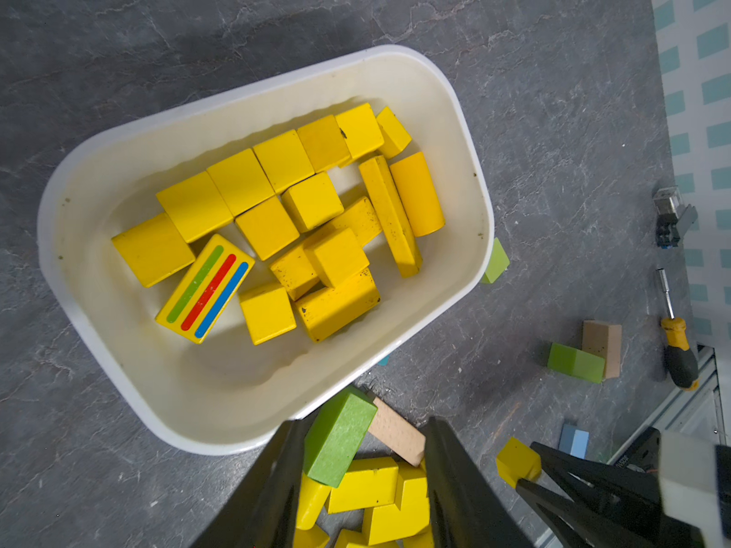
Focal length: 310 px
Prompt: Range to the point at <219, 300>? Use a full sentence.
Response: The point at <219, 300> has a depth from the camera of 183 millimeters.

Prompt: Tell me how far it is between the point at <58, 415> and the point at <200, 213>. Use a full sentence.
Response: distance from the point at <58, 415> to the point at <200, 213> is roughly 140 millimeters

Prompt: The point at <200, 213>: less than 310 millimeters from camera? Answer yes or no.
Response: Yes

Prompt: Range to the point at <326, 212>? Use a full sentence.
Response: Along the camera's viewing axis, the point at <326, 212> is 209 millimeters out.

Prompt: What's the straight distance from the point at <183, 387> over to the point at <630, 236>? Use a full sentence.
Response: distance from the point at <183, 387> to the point at <630, 236> is roughly 545 millimeters

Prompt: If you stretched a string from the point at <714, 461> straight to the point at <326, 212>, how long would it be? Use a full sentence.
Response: distance from the point at <714, 461> to the point at <326, 212> is roughly 245 millimeters

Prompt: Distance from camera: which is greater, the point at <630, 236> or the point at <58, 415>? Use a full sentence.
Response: Ranking the point at <630, 236> and the point at <58, 415> by depth, the farther comes out as the point at <630, 236>.

